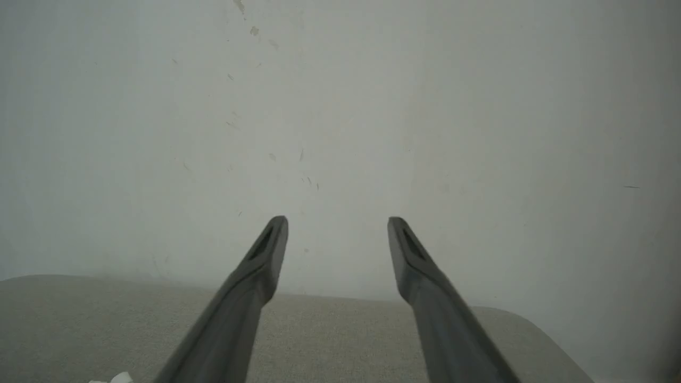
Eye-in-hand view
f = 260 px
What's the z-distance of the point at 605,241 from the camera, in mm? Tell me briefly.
In this image, the depth of the point at 605,241 is roughly 525 mm.
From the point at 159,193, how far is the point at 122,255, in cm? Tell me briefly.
The 3D distance between the point at 159,193 and the point at 122,255 comes to 22.8 cm.
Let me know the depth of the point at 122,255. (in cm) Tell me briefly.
From where the picture was taken, the point at 122,255 is about 66.2 cm away.
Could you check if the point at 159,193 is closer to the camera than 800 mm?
yes
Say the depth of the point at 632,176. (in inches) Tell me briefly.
The point at 632,176 is at a depth of 19.2 in.
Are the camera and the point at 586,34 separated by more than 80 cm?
no
